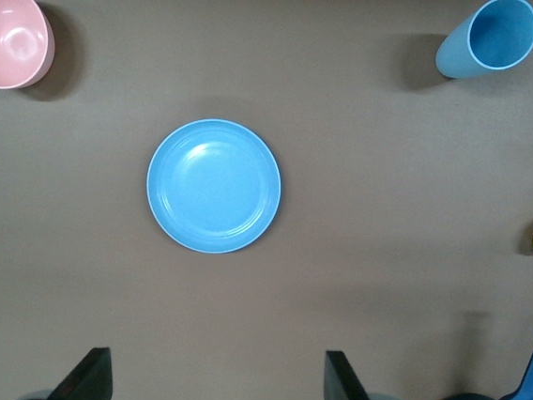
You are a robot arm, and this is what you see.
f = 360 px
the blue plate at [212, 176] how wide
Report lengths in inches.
7.8
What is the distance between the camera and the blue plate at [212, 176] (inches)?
21.7
